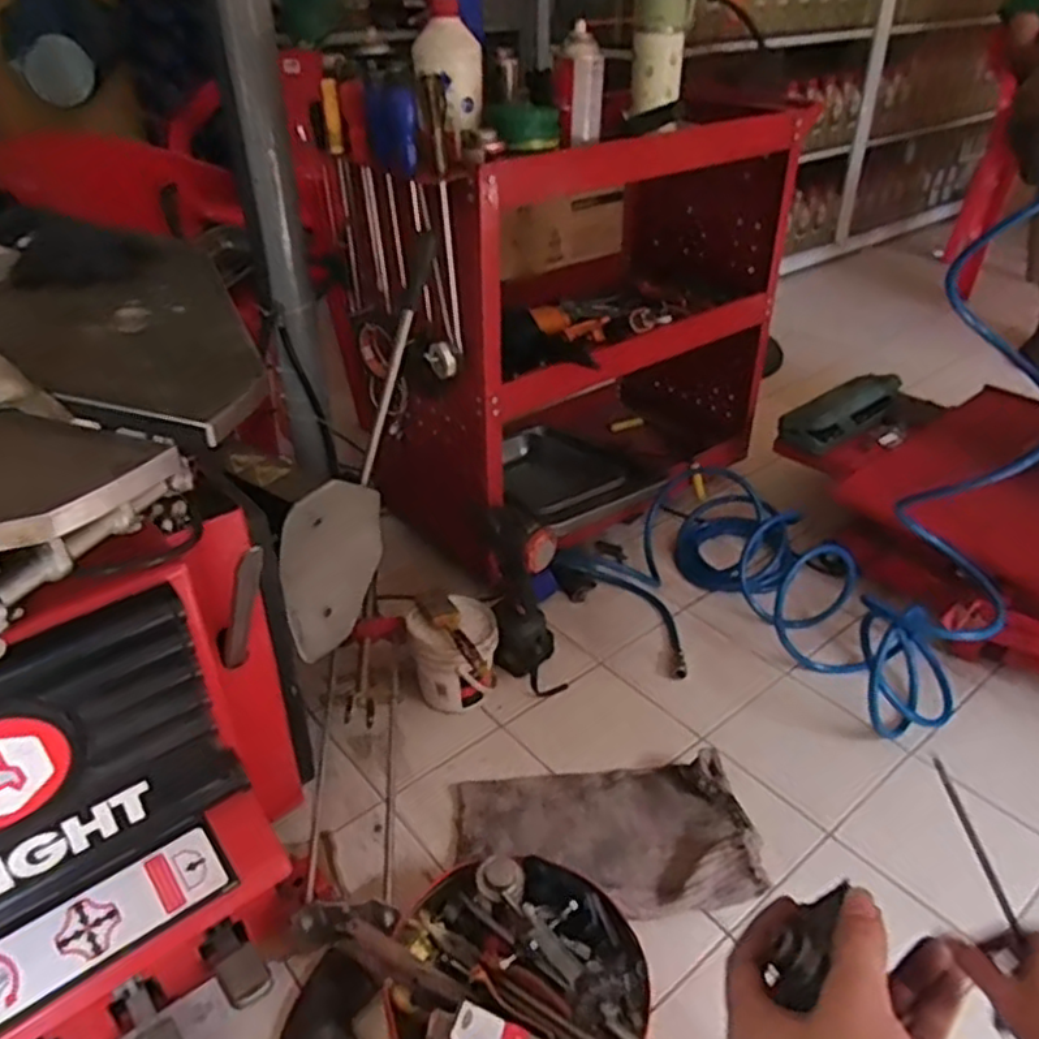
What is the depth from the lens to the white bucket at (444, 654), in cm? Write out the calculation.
Edge pixels: (450, 594), (450, 713)
True size across the line of sight ≈ 17.0 cm
Size in pixels = 713 - 594 = 119 px
Focal length ≈ 830 px
Depth = focal length × true size / size in pixels = 830 × 17.0 / 119 = 118.6 cm
